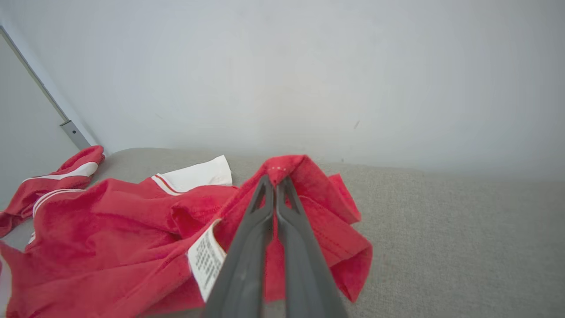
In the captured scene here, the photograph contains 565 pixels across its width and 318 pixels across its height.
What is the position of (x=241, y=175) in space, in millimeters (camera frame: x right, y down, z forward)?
(-62, 29, 340)

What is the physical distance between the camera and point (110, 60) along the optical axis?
59.1 cm

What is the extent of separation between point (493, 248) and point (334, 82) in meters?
0.321

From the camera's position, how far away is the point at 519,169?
0.357 m

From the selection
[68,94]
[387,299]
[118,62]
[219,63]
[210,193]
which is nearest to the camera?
[387,299]

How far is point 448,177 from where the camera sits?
27.2 centimetres

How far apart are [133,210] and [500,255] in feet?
1.210

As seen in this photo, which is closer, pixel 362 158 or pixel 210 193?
pixel 210 193

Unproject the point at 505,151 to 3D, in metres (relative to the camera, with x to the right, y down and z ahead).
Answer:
(0.379, -0.010, 0.351)

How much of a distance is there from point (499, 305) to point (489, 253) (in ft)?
0.153

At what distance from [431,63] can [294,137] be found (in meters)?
0.284

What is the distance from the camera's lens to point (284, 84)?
439mm

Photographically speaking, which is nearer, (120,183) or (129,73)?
(120,183)

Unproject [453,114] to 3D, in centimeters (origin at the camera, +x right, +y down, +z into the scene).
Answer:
(28.7, -7.2, 35.3)

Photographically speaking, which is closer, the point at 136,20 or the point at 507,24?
the point at 507,24

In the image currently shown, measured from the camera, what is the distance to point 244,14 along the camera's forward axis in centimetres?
39.3

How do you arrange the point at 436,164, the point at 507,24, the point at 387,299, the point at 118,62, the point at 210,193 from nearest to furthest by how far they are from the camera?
1. the point at 387,299
2. the point at 210,193
3. the point at 507,24
4. the point at 436,164
5. the point at 118,62

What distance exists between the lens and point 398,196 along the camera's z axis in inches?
10.04

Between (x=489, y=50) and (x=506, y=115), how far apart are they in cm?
11.1

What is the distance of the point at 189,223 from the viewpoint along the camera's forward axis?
0.219 metres

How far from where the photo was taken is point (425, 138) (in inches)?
15.42

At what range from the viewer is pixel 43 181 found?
0.351 m

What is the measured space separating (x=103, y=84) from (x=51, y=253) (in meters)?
0.613
